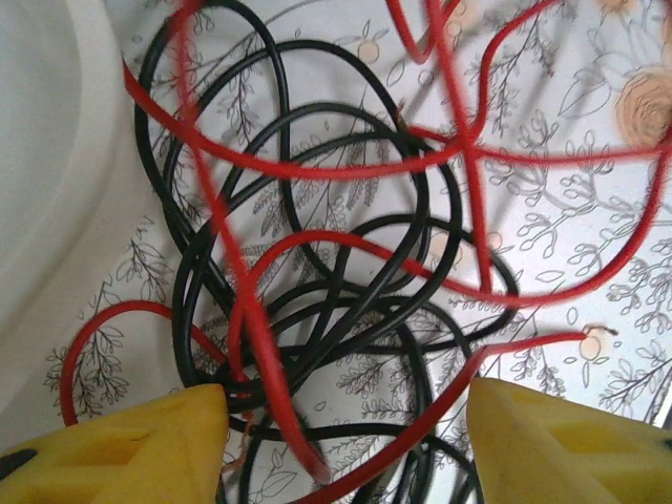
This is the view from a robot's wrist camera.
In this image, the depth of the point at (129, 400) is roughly 126 millimetres.
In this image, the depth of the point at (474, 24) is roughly 152 millimetres.
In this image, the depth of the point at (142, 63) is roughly 132 millimetres.
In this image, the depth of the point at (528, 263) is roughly 150 millimetres.
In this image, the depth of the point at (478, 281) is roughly 146 millimetres.
